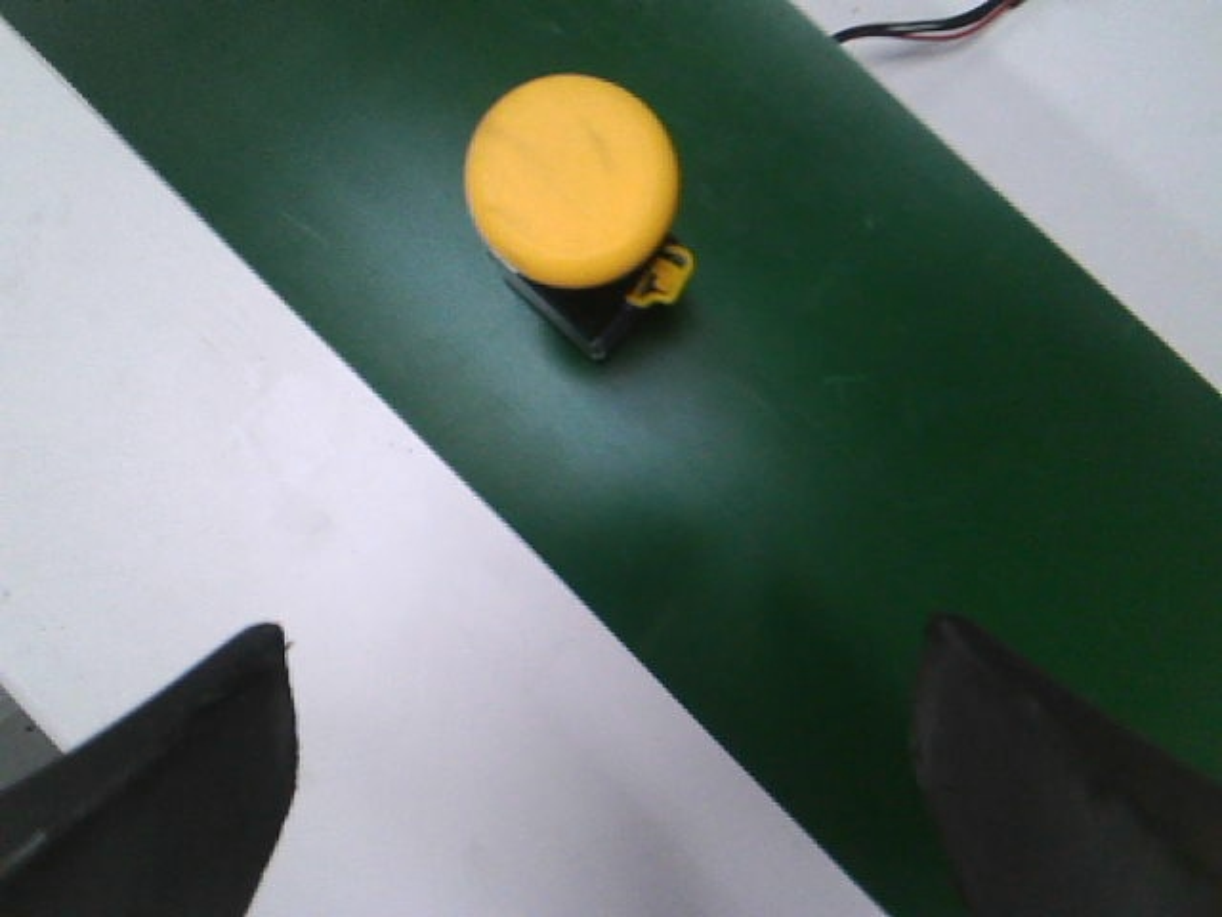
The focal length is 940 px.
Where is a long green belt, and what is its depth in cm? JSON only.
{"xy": [892, 419], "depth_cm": 23.2}
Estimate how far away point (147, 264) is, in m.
0.31
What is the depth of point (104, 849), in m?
0.07
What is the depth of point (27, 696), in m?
0.30
